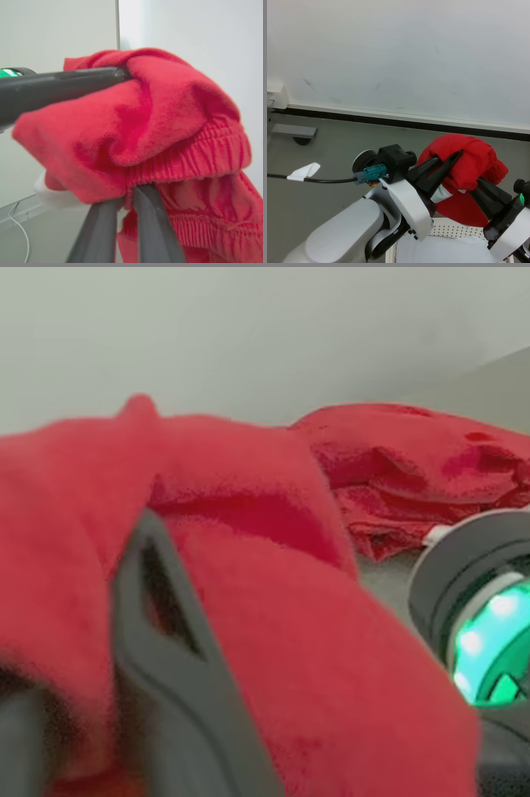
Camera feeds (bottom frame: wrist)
(1) Give me the depth of pixel (172, 564).
Solution: 0.094 m
(2) Need the closer of pixel (302, 401) and pixel (480, 485) to the camera.
Solution: Pixel (480, 485)
(3) Looking at this photo, what's the depth of pixel (493, 495)?
Solution: 0.591 m
(4) If I'm looking through this camera, how far away is pixel (166, 294)?
Solution: 0.894 m
(5) Depth estimate for pixel (475, 303), please.
Solution: 1.472 m
(6) please estimate depth for pixel (220, 559)
Solution: 0.109 m
